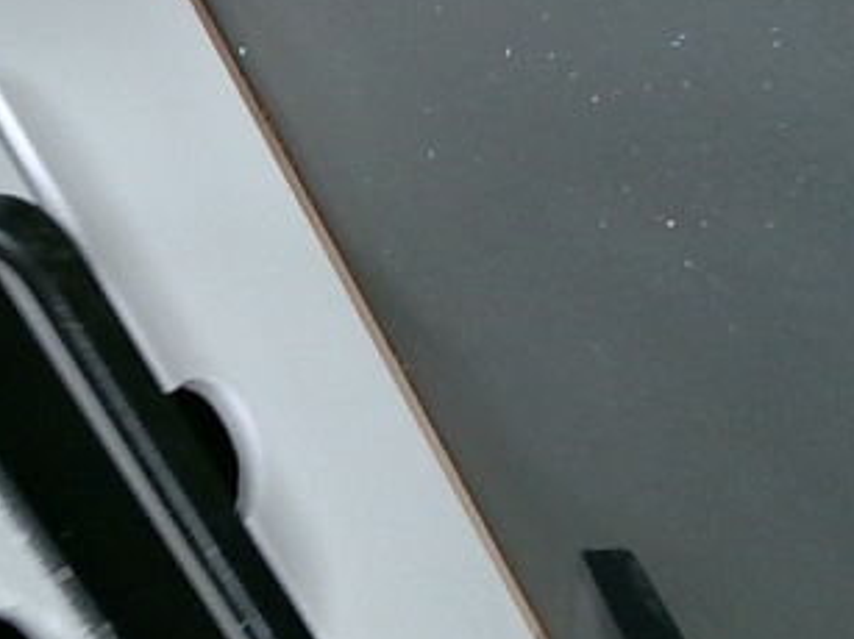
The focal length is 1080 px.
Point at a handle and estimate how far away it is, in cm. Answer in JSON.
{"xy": [40, 373], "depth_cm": 21.0}
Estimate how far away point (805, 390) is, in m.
0.34
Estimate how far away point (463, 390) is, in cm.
37.5
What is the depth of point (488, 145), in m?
0.34
